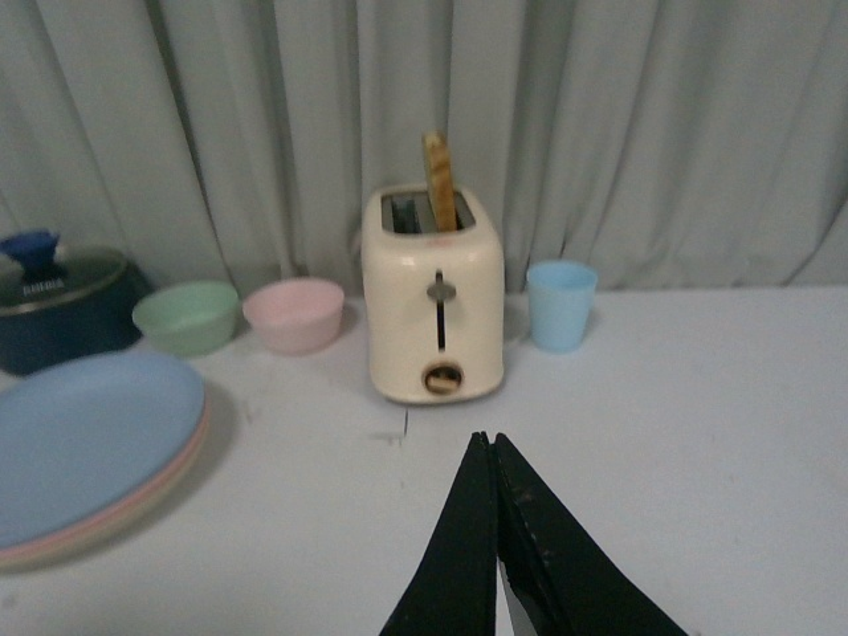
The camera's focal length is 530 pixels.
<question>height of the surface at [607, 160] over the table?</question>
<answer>About 7.3 inches.</answer>
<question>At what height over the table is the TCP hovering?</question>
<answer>About 10.3 inches.</answer>
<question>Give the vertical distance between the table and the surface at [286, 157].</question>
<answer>About 7.7 inches.</answer>
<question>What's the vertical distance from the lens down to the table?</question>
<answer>About 13.1 inches.</answer>
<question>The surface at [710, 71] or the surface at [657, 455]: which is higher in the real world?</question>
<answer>The surface at [710, 71].</answer>
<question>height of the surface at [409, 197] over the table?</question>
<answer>About 6.1 inches.</answer>
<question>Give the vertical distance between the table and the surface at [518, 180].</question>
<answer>About 6.3 inches.</answer>
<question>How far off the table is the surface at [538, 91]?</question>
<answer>About 10.2 inches.</answer>
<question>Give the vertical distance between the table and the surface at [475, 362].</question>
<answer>About 2.1 inches.</answer>
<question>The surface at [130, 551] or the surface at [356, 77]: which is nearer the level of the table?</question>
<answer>The surface at [130, 551].</answer>
